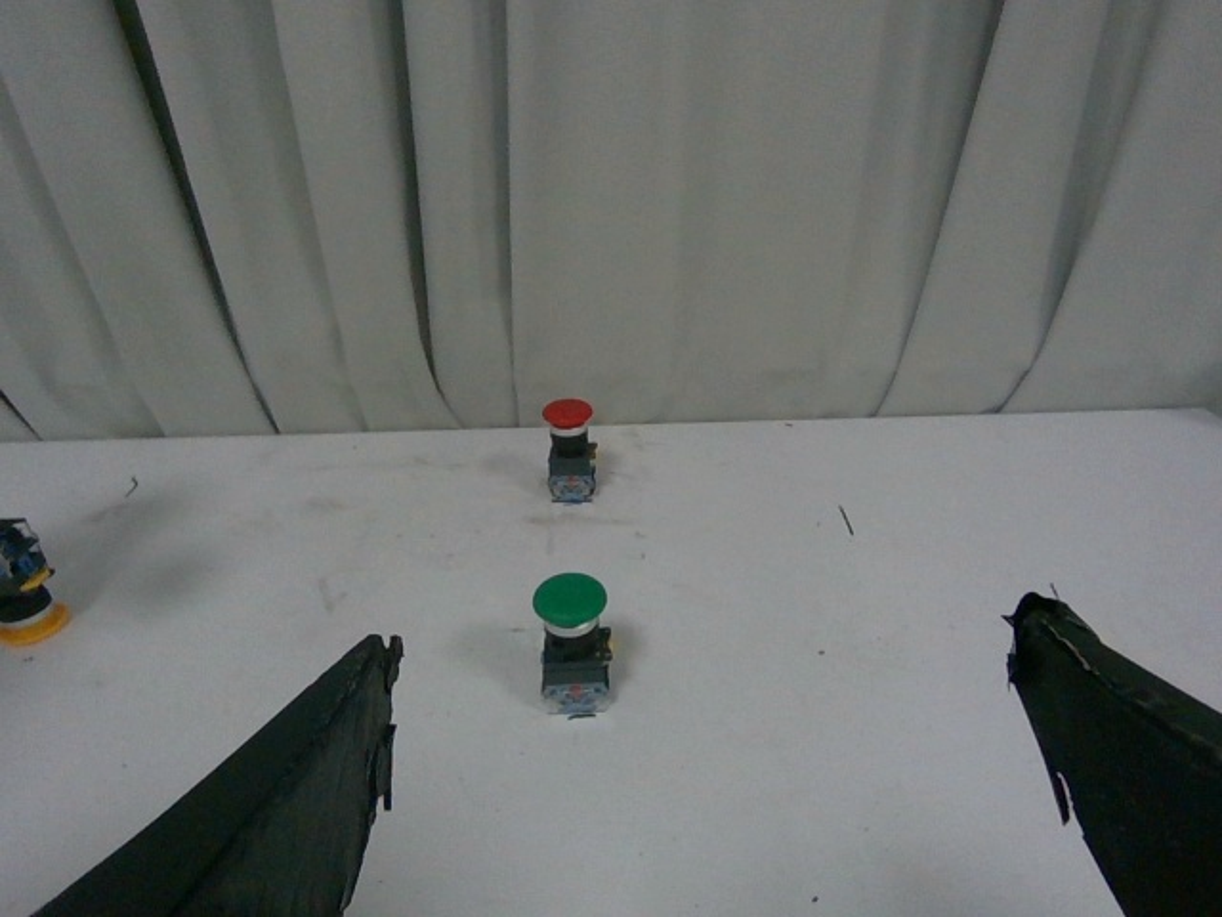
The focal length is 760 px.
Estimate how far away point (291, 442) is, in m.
0.710
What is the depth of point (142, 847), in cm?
6.5
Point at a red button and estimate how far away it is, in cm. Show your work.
Pixel: (569, 411)
Endpoints: (543, 414), (592, 414)
Apparent span = 592 - 543 = 49 px
Physical span ~ 3.8 cm
Depth = focal length * physical span / apparent span = 760 * 3.8 / 49 = 58.9 cm
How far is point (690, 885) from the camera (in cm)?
34.4
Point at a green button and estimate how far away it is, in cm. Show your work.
Pixel: (569, 600)
Endpoints: (533, 600), (606, 600)
Apparent span = 606 - 533 = 73 px
Physical span ~ 3.8 cm
Depth = focal length * physical span / apparent span = 760 * 3.8 / 73 = 39.6 cm
